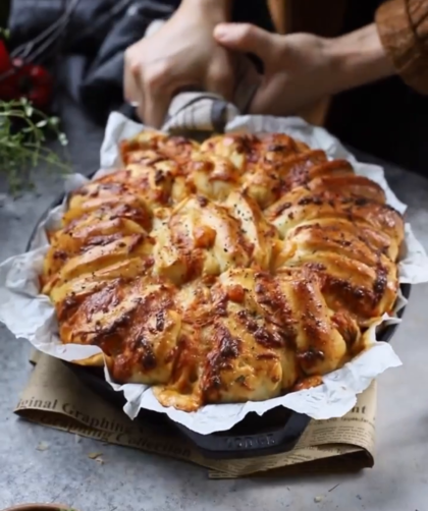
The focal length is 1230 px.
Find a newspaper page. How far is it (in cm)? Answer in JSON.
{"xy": [159, 438], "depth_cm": 87.4}
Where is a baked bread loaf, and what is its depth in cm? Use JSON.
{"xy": [222, 266], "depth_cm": 89.0}
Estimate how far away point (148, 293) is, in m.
0.867
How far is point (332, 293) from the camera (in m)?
0.881
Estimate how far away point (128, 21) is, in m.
1.217
